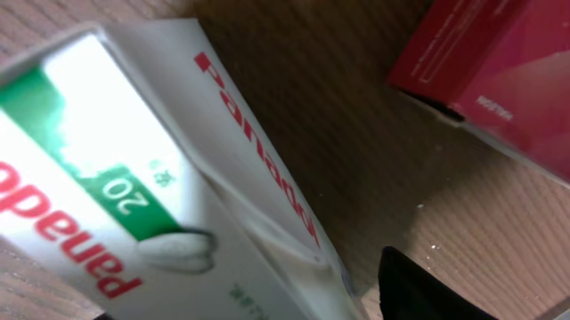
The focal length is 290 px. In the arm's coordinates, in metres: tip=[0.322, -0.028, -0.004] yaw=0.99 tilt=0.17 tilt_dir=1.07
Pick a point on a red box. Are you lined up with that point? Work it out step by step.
Red box: at (482, 67)
Going straight down, the gripper lands at: (280, 244)
Gap right in the picture ~ 0.036 m
Gap up in the picture ~ 0.064 m
Picture right, in the arm's axes = (cos(yaw), sin(yaw)) = (cos(0.99), sin(0.99)) = (0.549, 0.836)
Picture up, in the arm's axes = (-sin(yaw), cos(yaw)) = (-0.836, 0.549)
Move = gap right * picture right + gap up * picture up = 0.036 * (0.549, 0.836) + 0.064 * (-0.836, 0.549) = (-0.034, 0.065) m
Target = tip + move = (0.322, -0.028) + (-0.034, 0.065) = (0.288, 0.037) m
Distance to move = sqrt((-0.034)**2 + 0.065**2) = 0.073 m
Lined up (within 0.02 m)? 0.073 >= 0.02, so no
